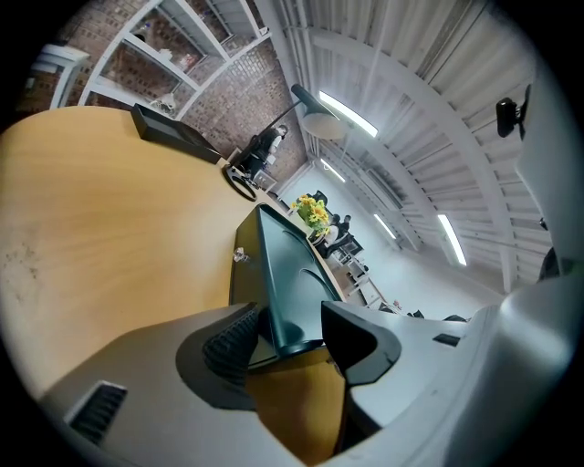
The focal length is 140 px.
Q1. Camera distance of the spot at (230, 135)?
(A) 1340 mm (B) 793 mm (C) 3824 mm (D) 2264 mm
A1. (D)

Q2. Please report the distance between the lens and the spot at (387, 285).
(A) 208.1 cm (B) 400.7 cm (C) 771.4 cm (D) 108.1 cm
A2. (B)

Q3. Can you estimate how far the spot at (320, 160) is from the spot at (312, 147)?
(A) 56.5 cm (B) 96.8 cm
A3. (A)

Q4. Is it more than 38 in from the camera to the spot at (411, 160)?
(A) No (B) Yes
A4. (B)

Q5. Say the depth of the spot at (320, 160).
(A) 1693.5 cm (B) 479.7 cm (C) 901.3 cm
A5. (B)

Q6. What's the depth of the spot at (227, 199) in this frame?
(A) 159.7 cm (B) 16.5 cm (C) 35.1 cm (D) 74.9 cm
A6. (C)

